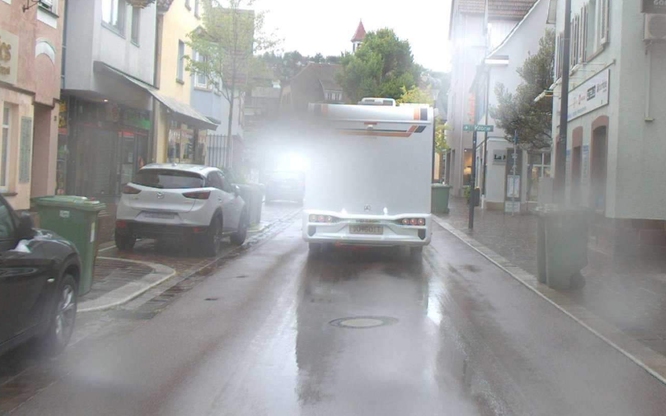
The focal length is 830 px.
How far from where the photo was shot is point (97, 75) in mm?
22306

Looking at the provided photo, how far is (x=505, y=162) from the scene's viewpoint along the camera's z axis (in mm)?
36254

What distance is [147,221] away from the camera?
47.4 feet

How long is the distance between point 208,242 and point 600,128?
30.2 feet

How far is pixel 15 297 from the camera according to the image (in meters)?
5.95

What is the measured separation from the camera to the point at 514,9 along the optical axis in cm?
4019

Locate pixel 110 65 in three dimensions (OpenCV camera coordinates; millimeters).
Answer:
(-6118, -3769, 23327)

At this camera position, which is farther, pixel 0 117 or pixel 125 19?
pixel 125 19

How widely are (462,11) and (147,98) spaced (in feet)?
99.5

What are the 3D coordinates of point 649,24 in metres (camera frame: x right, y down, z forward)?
(6.09, -3.37, 15.50)

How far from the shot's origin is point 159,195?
1444 cm

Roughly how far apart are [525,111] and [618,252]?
52.4 ft

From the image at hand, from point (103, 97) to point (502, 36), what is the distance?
22680mm

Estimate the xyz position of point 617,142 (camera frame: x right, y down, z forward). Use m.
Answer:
(5.70, -1.25, 16.29)

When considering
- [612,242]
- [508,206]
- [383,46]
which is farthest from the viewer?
[383,46]

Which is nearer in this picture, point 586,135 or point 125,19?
point 586,135

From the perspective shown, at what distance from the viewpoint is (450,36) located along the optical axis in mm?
62374

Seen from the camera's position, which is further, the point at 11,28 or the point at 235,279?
the point at 11,28

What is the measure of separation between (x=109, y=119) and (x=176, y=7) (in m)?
7.63

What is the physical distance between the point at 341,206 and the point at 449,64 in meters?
50.3

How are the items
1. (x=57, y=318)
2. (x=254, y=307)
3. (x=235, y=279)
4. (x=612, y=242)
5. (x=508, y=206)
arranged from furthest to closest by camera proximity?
1. (x=508, y=206)
2. (x=612, y=242)
3. (x=235, y=279)
4. (x=254, y=307)
5. (x=57, y=318)

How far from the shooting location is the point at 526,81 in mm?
35987

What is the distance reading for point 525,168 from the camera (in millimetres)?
36198
